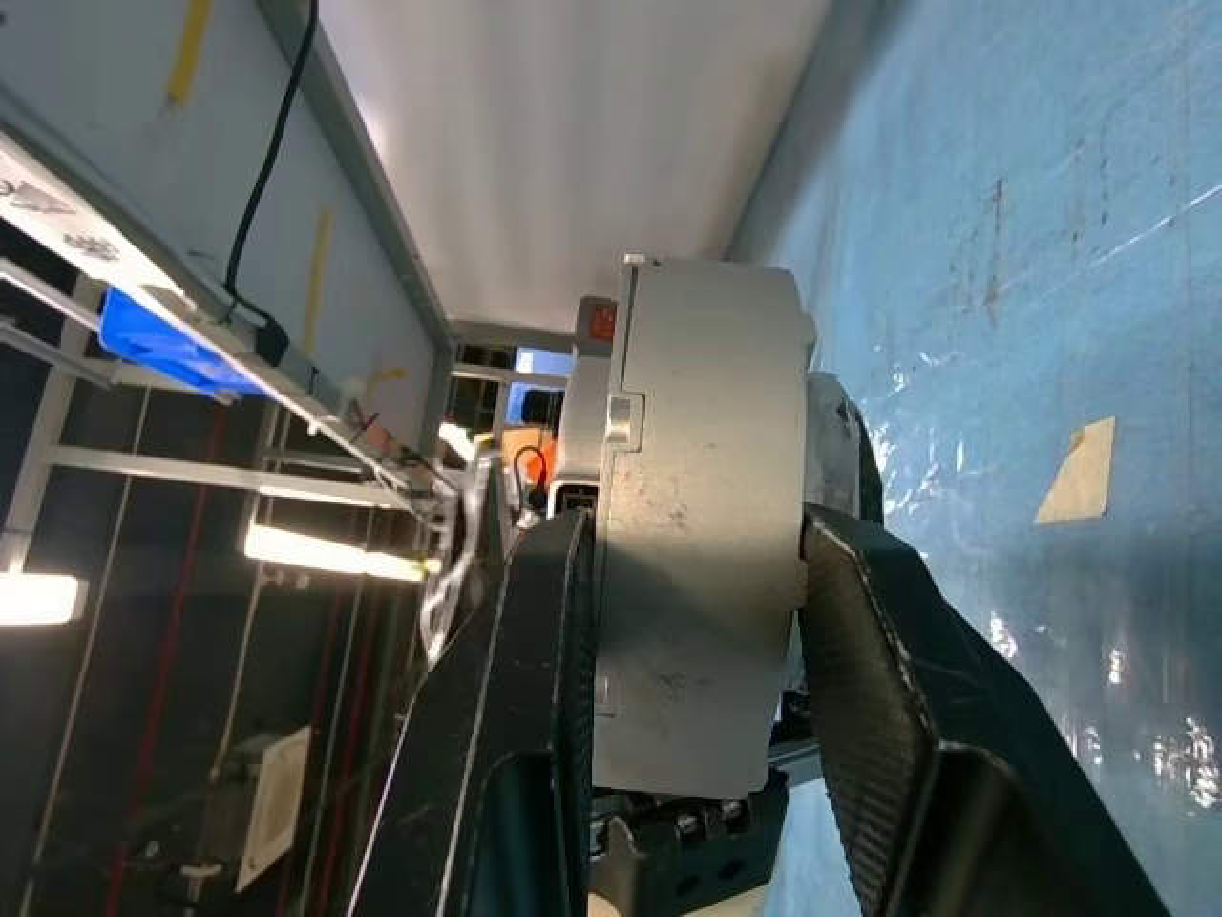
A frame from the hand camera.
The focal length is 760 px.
(1) the motor housing, width
[centimetres] Return JSON.
Solution: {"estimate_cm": 2.4}
(2) how big is the motor housing lengthwise
[centimetres] Return JSON.
Solution: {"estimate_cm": 7.0}
